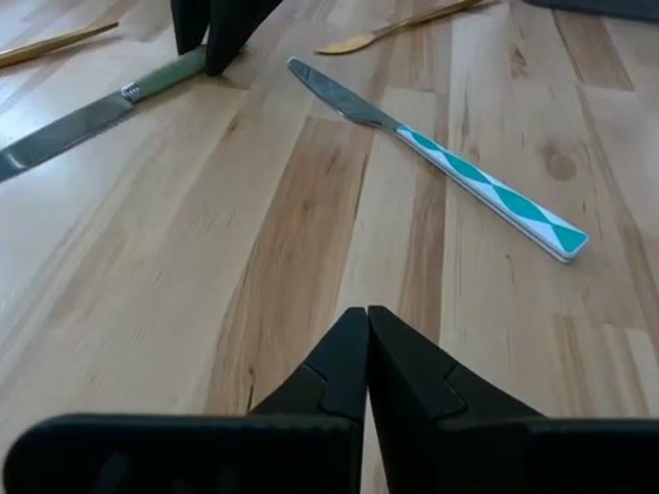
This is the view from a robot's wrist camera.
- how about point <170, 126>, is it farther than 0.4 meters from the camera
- no
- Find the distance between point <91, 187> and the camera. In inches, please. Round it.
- 9 inches
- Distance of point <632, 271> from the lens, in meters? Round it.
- 0.21 meters
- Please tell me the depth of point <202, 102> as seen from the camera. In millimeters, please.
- 285 millimeters
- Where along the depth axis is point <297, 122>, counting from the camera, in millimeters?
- 275 millimeters
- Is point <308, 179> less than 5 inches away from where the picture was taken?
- no
